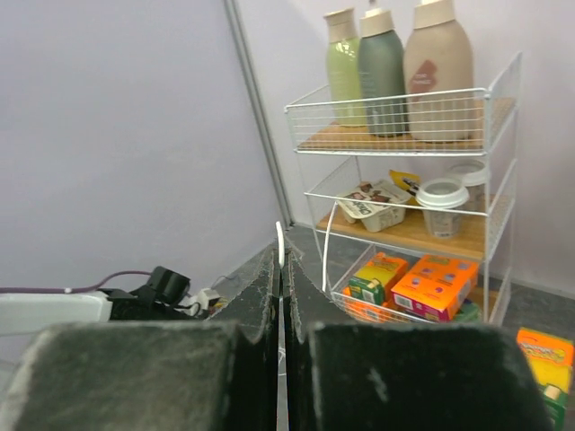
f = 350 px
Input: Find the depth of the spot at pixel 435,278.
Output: The spot at pixel 435,278 sits about 65.5 cm away.
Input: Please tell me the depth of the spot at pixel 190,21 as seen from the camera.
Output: It's about 90.4 cm away.
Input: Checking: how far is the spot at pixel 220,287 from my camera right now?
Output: Depth: 101.3 cm.
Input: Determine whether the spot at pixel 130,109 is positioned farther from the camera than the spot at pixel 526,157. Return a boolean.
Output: True
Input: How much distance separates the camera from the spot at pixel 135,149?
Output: 86.5 cm from the camera.
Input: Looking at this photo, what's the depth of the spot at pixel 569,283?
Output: It's roughly 70.0 cm from the lens.
